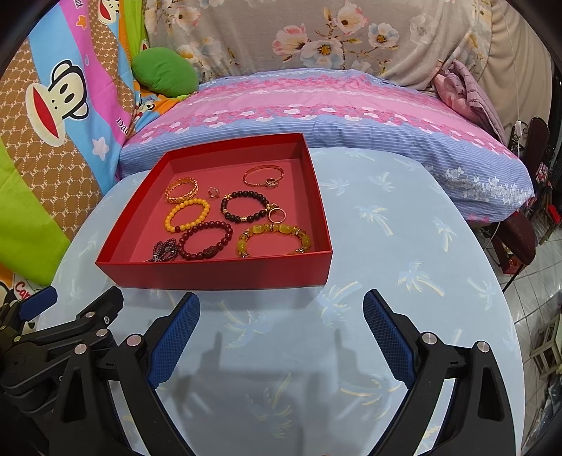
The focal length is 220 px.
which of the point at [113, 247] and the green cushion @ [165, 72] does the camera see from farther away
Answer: green cushion @ [165, 72]
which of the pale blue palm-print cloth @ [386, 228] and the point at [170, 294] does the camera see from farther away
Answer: pale blue palm-print cloth @ [386, 228]
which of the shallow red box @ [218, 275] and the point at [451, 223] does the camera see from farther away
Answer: point at [451, 223]
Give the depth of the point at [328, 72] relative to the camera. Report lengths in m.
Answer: 0.826
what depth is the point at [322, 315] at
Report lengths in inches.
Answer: 7.0
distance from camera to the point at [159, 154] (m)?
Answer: 0.422
